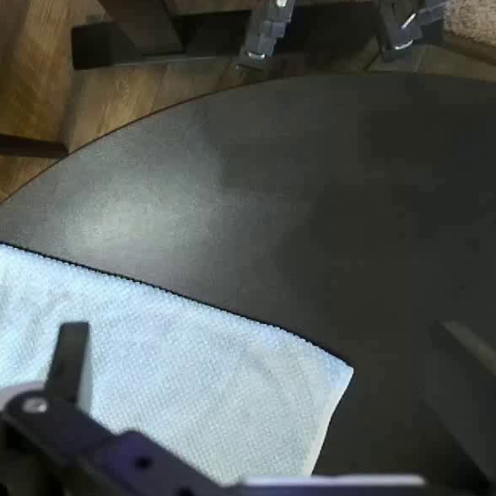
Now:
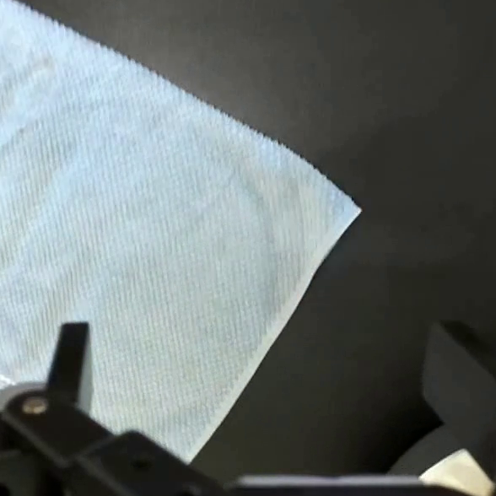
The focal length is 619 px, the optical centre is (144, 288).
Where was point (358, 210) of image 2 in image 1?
[351, 371]
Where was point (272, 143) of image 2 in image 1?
[268, 329]
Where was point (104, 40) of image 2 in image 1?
[109, 270]
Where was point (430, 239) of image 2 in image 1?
[414, 379]
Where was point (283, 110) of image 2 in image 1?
[270, 300]
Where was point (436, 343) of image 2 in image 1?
on the gripper
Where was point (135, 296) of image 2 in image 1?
hidden
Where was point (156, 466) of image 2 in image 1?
on the gripper
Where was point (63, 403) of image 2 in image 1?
on the gripper
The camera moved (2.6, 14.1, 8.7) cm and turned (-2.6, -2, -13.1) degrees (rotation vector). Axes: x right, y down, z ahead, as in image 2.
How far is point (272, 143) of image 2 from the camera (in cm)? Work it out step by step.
Same point in image 1: (268, 329)
Lens distortion: small
With the camera's turn undone = (268, 329) rotated by (2.6, 2, 13.1) degrees = (281, 331)
Parallax in y = 331 - 143 = 188 px
Pixels from centre = 331 - 288 = 43 px
Depth = (focal length × move down - pixels from centre × move ahead) / parallax = (619 × 14.1 - 43 × 8.7) / 188 = (8727.9 - 374.1) / 188 = 8353.8 / 188 = 44.4 cm
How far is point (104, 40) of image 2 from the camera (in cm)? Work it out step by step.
Same point in image 1: (109, 270)
Lens distortion: small
With the camera's turn undone = (109, 270) rotated by (2.6, 2, 13.1) degrees = (139, 237)
Parallax in y = 237 - 40 = 197 px
Pixels from centre = 237 - 288 = -51 px
Depth = (focal length × move down - pixels from centre × move ahead) / parallax = (619 × 14.1 - (-51) × 8.7) / 197 = (8727.9 - (-443.7)) / 197 = 9171.6 / 197 = 46.6 cm
